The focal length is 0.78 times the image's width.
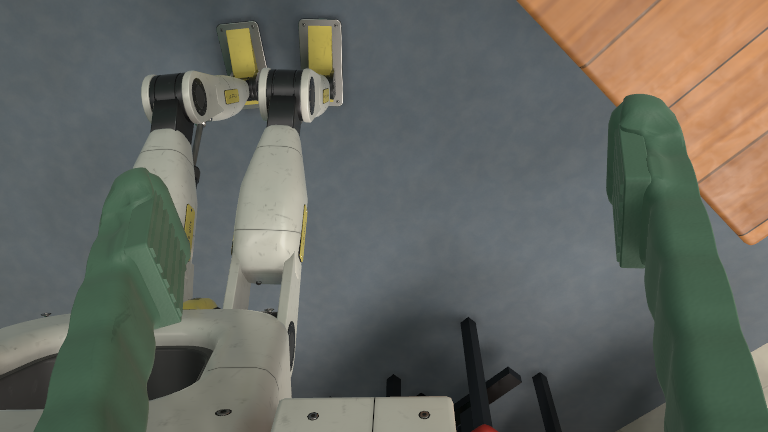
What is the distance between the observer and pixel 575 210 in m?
1.75

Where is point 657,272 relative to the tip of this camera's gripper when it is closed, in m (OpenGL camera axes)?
(0.053, -0.021, 0.060)

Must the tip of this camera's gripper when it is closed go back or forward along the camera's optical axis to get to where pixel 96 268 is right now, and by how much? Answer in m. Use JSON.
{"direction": "back", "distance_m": 0.036}

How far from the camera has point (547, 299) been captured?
1.92 metres

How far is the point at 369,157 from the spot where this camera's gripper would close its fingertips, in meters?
1.51

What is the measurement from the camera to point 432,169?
66.54 inches

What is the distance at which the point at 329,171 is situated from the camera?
1701 mm

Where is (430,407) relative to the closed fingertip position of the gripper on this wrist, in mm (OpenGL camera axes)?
(28, -128, -191)

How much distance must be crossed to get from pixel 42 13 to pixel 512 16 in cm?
116.8

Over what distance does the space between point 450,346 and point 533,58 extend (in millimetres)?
996

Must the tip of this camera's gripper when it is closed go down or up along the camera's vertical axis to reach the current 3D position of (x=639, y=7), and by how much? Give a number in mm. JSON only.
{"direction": "up", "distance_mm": 253}

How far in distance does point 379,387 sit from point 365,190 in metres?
0.80

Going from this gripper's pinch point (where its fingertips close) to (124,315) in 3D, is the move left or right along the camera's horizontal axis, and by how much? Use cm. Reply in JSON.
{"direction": "left", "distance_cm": 5.6}

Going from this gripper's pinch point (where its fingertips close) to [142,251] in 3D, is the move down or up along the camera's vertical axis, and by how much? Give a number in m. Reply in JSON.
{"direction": "down", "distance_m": 0.019}

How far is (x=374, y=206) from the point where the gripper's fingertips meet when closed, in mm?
1581

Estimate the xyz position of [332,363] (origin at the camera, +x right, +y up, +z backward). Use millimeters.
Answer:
(-179, -513, -2085)

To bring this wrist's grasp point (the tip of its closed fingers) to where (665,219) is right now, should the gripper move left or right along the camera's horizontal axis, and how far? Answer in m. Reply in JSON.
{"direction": "right", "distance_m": 0.056}

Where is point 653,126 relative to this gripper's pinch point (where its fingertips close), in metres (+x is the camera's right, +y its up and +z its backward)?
(0.066, 0.012, 0.028)

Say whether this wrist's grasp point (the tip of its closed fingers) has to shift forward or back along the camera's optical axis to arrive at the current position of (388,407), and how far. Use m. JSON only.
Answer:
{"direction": "forward", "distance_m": 0.193}

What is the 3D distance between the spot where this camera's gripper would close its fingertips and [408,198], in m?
1.57
